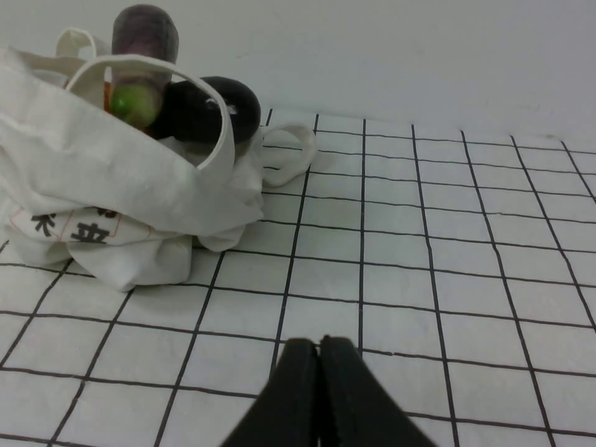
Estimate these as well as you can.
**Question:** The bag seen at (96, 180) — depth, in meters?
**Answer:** Close to 0.286 meters.

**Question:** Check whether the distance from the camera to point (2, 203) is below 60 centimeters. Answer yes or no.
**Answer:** yes

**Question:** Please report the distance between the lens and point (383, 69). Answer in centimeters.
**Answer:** 56.9 centimeters.

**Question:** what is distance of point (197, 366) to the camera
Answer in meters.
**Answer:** 0.312 meters from the camera.

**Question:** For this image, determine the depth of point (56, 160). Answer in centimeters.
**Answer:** The camera is 28.2 centimeters from point (56, 160).

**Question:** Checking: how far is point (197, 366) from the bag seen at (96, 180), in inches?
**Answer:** Looks like 4.5 inches.

